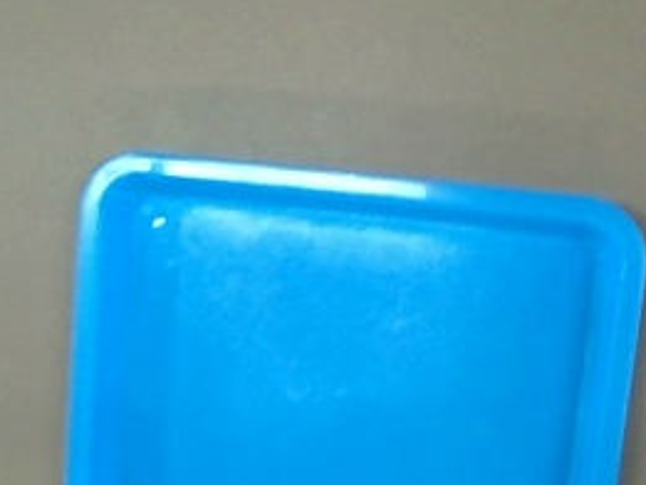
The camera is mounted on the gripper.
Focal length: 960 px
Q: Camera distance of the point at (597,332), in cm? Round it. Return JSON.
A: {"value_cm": 54}
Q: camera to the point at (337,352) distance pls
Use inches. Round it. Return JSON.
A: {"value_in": 23}
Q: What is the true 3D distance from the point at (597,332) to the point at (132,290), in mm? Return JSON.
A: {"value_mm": 287}
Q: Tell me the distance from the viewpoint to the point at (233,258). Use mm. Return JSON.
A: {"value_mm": 598}
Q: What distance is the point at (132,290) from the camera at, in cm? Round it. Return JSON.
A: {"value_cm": 61}
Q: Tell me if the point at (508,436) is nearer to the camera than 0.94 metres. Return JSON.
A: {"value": true}
